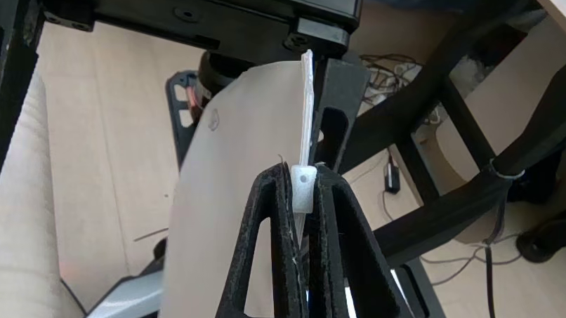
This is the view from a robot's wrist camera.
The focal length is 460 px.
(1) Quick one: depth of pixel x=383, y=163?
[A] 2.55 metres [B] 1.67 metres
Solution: B
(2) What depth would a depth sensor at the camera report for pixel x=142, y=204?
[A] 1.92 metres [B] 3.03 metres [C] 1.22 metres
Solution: C
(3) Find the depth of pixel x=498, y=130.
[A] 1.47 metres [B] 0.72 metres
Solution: A
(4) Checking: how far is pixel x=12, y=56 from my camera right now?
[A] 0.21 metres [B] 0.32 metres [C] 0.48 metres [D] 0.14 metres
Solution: D
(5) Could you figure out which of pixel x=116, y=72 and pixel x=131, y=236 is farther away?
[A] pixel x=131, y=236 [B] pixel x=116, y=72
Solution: B
